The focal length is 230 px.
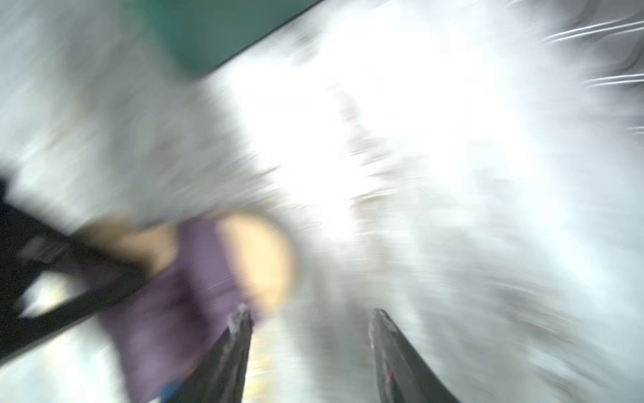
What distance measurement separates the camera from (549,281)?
0.210 meters

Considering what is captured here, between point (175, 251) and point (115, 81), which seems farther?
point (115, 81)

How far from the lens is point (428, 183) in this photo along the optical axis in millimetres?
222

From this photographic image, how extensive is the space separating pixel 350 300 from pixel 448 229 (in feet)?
0.369

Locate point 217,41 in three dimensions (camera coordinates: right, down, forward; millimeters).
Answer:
(-81, -126, 196)

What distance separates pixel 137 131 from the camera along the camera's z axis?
199 millimetres

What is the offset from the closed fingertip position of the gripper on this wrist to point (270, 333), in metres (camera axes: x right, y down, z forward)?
(-0.029, 0.045, 0.075)

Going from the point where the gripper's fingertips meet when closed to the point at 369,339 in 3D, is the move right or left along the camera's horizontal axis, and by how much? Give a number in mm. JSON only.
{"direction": "right", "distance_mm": 47}

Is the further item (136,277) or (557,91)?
(557,91)

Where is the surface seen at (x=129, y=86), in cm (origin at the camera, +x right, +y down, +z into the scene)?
(-16.9, -9.6, 20.9)

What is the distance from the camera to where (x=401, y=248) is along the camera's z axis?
201mm

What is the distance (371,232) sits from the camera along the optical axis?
7.91 inches

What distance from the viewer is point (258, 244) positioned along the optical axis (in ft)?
0.602

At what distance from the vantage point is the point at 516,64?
28.7 centimetres

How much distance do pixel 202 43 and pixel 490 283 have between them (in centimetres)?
31.6

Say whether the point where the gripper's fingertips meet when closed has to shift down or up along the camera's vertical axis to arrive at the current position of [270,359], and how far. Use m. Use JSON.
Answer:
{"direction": "down", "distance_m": 0.061}

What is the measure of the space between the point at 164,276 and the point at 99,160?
0.362ft

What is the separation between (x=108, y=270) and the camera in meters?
0.139

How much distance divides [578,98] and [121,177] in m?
0.513

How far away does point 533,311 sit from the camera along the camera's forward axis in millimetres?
200

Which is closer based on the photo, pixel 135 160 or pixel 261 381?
pixel 261 381

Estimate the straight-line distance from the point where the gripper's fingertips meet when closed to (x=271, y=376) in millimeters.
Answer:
101

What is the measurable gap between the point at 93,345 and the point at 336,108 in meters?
0.262

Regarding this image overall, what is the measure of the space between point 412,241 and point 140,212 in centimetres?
23.0

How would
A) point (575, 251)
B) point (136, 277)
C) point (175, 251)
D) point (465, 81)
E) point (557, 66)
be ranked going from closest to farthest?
1. point (136, 277)
2. point (175, 251)
3. point (575, 251)
4. point (465, 81)
5. point (557, 66)

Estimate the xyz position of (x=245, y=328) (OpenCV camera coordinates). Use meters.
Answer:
(-0.025, 0.046, 0.085)

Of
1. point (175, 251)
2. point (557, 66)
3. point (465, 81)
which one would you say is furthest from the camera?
point (557, 66)
